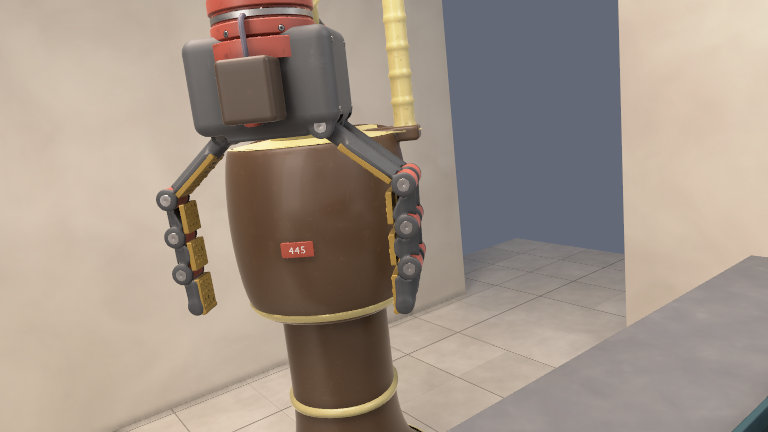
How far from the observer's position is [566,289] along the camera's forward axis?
2937 mm

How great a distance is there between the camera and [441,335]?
99.35 inches

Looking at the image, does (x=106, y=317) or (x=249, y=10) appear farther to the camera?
(x=106, y=317)

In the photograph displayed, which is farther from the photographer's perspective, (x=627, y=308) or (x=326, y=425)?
(x=627, y=308)

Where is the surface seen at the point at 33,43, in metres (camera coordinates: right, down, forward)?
(-1.115, -0.549, 1.752)

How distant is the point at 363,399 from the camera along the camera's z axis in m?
1.14

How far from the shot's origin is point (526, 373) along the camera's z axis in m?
2.09

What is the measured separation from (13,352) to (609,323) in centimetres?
230.9

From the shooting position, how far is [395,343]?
2.49 m

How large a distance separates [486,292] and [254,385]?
1.37 meters

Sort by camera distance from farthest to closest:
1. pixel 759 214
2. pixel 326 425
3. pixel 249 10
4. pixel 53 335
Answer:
pixel 53 335 > pixel 759 214 > pixel 326 425 > pixel 249 10

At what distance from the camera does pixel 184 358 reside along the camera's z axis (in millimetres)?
2130

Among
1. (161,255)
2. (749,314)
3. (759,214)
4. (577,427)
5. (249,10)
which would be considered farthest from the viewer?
(161,255)

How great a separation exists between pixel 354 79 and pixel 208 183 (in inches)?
32.09

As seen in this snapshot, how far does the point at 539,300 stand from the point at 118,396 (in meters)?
1.96

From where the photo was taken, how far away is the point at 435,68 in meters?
2.77

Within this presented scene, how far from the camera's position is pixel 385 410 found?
1.18 metres

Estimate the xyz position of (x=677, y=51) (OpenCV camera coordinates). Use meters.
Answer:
(0.971, -0.544, 1.823)

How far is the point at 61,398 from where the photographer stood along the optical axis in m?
1.89

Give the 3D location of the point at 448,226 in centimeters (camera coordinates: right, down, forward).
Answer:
(34.1, 5.6, 291.4)

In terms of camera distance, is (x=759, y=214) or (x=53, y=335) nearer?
(x=759, y=214)

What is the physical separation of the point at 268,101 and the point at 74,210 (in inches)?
72.61

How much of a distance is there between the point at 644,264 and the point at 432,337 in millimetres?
954
